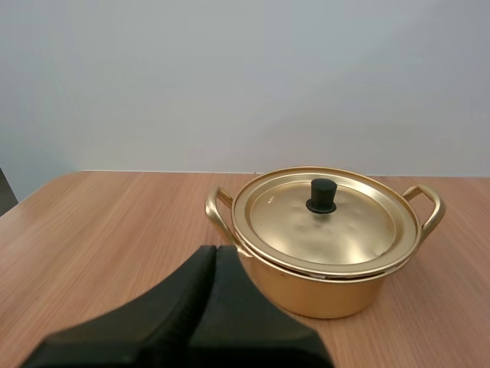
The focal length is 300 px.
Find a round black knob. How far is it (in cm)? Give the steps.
Location: (324, 188)
Edge pixels: (320, 213), (322, 179)
Apparent size = sqrt((322 - 320)^2 + (213 - 179)^2) = 34 px
Physical size ≈ 3.2 cm
Depth = focal length * physical size / apparent size = 300 * 3.2 / 34 = 28.2 cm
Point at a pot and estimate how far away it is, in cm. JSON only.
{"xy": [318, 234], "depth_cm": 24.8}
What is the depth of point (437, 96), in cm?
43.0
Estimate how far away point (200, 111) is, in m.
0.459
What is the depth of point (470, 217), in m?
0.390
